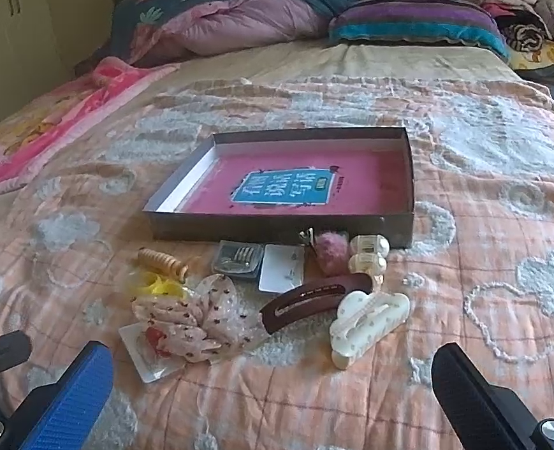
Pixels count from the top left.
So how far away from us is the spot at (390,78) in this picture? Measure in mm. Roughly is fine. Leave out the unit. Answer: 827
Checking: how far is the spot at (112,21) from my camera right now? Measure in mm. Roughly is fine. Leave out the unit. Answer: 1460
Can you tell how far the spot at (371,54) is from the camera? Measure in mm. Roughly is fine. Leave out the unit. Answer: 1111
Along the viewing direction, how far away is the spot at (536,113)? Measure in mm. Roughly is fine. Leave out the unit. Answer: 624
